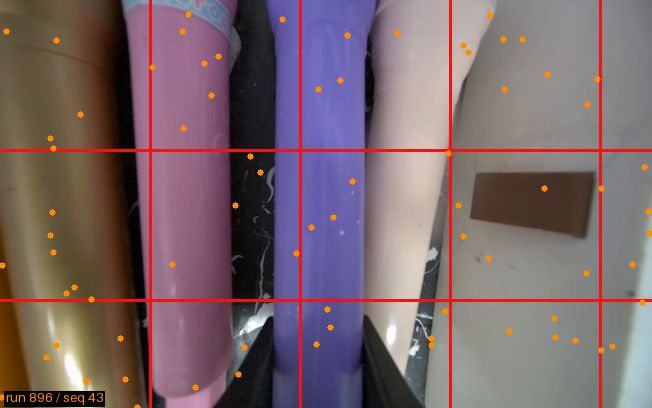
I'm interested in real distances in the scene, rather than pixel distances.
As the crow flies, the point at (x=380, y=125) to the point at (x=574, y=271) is 8.2 centimeters.
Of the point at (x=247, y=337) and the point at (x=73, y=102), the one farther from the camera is the point at (x=247, y=337).
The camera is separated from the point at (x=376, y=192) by 10.0 centimeters.
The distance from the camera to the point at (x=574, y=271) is 7.5 centimeters.
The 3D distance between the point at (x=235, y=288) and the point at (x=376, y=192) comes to 8.4 centimeters.
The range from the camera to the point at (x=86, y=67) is 7.8 centimeters.
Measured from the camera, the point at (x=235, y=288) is 11.8 centimeters away.
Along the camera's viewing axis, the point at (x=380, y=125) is 10.0 centimeters out.
